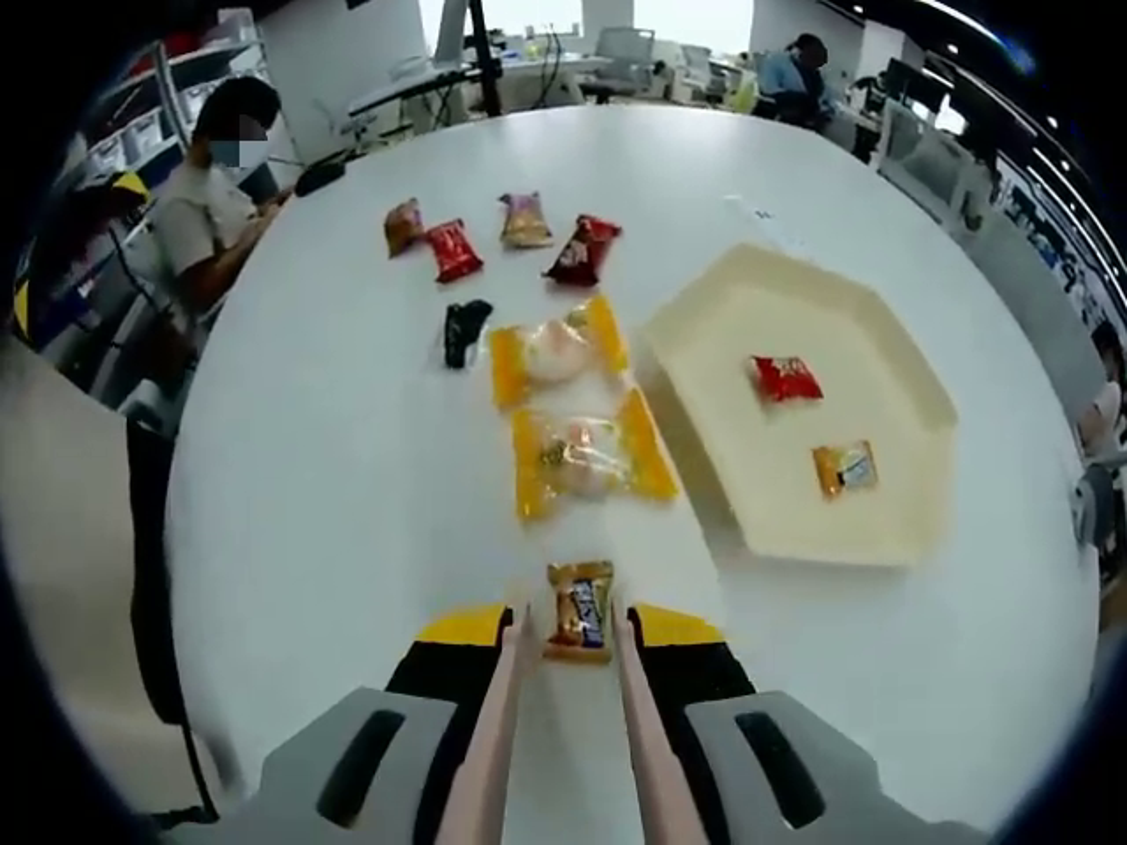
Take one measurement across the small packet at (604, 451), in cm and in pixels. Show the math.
Actual size ~ 6.3 cm
Endpoints: (516, 464), (657, 444)
Apparent size = sqrt((657 - 516)**2 + (464 - 444)**2) = 142 px
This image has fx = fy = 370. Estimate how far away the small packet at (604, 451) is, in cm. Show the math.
Depth = focal length * actual size / apparent size = 370 * 6.3 / 142 = 16.4 cm
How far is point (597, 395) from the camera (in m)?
0.188
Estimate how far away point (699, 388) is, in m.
0.184
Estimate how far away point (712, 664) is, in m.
0.069
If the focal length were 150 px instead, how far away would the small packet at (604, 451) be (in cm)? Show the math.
Depth = focal length * actual size / apparent size = 150 * 6.3 / 142 = 6.7 cm
